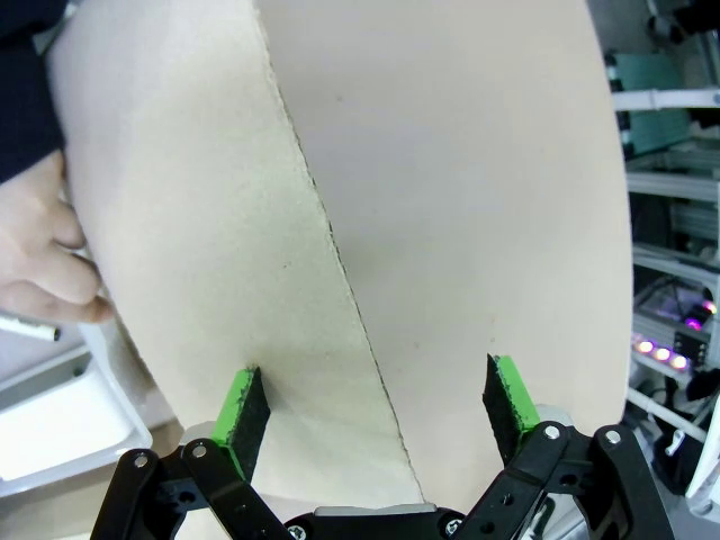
Q1. the surface at (x=646, y=69) further from lens than the surface at (x=171, y=318)
A1. Yes

Q2. Work out which of the surface at (x=83, y=180) and the surface at (x=615, y=207) is closer to the camera.
A2. The surface at (x=83, y=180)

Q3. Along the optical axis, what's the offset from the surface at (x=259, y=208) to the surface at (x=685, y=213) in cm?
A3. About 119.3 centimeters

